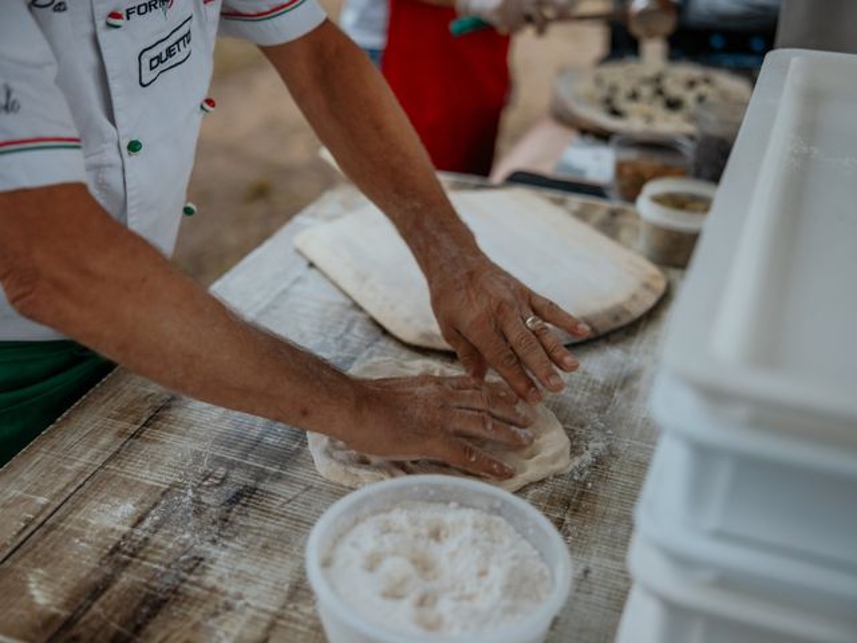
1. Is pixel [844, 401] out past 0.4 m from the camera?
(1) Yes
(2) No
(1)
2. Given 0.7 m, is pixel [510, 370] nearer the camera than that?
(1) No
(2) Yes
(1)
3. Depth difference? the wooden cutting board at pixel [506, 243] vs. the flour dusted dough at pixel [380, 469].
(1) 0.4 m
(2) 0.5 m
(1)
